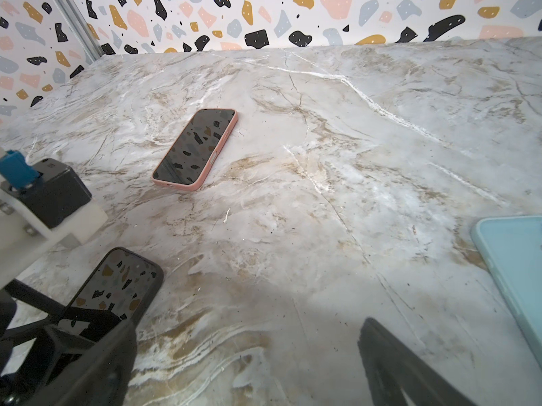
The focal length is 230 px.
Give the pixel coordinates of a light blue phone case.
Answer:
[533,280]

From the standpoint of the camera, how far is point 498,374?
0.512 feet

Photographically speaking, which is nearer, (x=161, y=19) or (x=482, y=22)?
(x=482, y=22)

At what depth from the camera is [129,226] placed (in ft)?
0.83

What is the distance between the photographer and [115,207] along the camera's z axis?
0.898 feet

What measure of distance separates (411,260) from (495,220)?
0.255 ft

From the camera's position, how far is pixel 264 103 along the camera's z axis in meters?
0.37

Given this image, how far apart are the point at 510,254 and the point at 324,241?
0.14m

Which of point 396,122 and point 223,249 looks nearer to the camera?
point 223,249

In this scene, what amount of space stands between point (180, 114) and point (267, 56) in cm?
22.2

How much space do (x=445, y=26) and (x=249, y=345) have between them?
55.6 cm

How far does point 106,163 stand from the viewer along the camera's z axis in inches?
12.92

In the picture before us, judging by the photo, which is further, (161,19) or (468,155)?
(161,19)

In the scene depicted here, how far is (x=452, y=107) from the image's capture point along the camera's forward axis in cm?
30.5

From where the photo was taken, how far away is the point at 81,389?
5.9cm

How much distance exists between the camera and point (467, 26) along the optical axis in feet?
1.35

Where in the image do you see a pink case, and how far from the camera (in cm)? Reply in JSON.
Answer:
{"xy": [195, 149], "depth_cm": 30.3}

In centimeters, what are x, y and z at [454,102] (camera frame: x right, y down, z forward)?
(23.0, -12.0, 31.1)

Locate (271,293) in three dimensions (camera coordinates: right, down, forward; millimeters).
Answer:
(-1, 72, 196)
